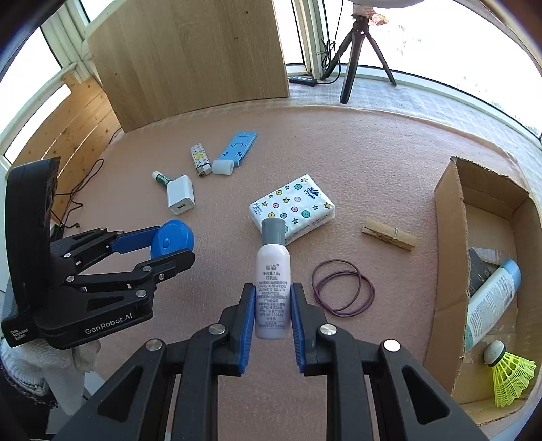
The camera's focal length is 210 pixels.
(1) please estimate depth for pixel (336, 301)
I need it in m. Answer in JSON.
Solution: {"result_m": 0.181}
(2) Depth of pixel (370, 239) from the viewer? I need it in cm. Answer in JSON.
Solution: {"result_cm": 20.0}
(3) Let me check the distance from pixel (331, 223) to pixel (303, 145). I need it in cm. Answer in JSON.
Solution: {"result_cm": 13.3}
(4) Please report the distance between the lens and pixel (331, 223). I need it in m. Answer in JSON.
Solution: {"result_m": 0.218}
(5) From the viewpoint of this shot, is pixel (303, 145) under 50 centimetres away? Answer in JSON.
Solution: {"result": true}
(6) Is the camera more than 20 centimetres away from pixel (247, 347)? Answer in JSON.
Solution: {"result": false}
